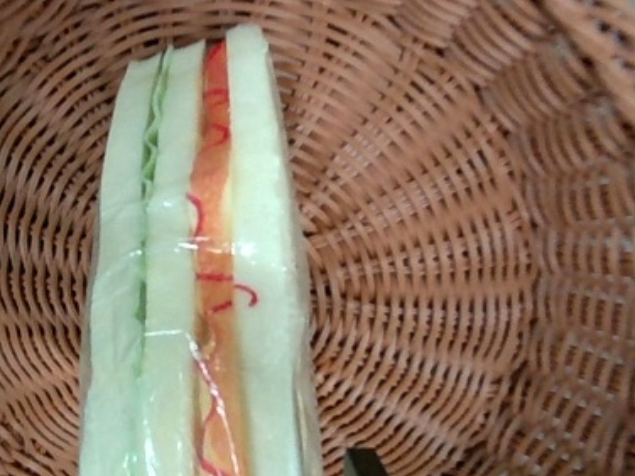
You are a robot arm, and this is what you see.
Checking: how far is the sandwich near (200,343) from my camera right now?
roughly 15.4 cm
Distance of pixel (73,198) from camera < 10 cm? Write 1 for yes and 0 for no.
0
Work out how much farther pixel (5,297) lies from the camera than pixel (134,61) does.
roughly 3.3 cm
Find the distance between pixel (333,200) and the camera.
roughly 22.8 cm
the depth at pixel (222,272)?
roughly 15.7 cm
